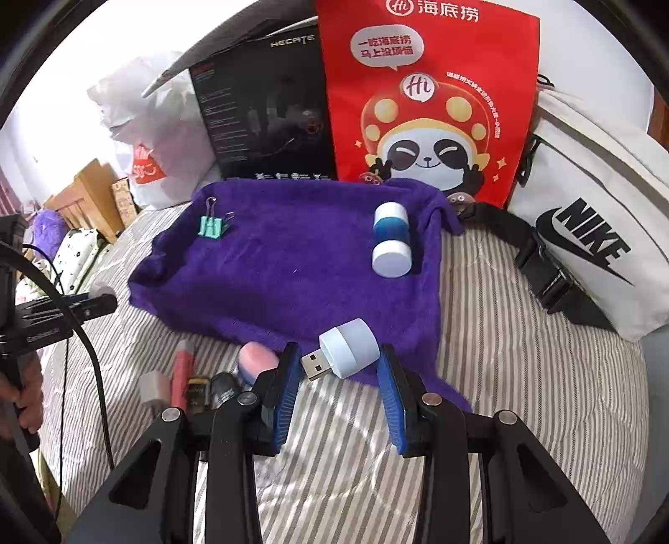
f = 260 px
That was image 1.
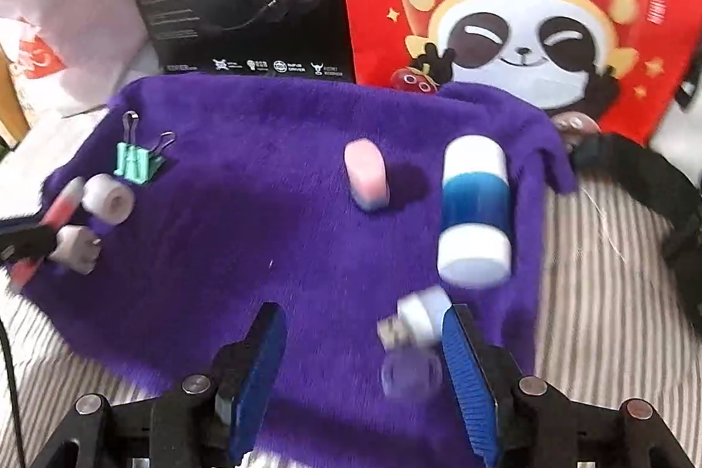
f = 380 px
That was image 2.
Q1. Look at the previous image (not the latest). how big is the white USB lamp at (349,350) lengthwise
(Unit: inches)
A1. The span of the white USB lamp at (349,350) along its longest direction is 1.4 inches.

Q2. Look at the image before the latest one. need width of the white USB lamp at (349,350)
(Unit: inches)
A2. The real width of the white USB lamp at (349,350) is roughly 0.9 inches.

